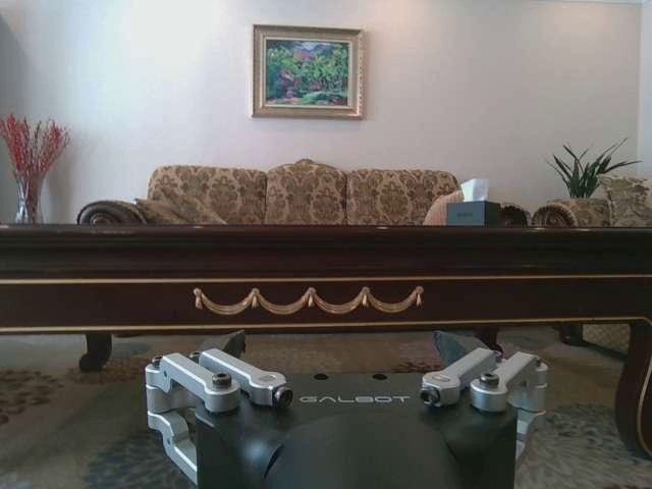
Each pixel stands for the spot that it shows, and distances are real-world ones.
Work out how far pixel (105, 313) is from pixel (197, 142). A rough figure will do.
Around 2.3 metres
Please verify whether the lens is less than 0.31 metres from the table seen at (306, 255).
No
Which is nearer in depth, pixel (392, 18) or pixel (440, 210)?
Pixel (440, 210)
How far is it from the table seen at (306, 255) over to pixel (262, 107)? A rough figure will do.
Around 2.3 metres
Which of these is closer to the viewer: pixel (262, 107) or pixel (105, 313)?
Pixel (105, 313)
Distance of pixel (510, 169) from the lens? A rough figure will do.
Around 3.0 metres
Estimate depth: pixel (621, 99). A rough figure will do.
Around 3.0 metres
Measure the straight-line distance from pixel (440, 210) to pixel (392, 18). A rough figure will do.
Around 1.6 metres
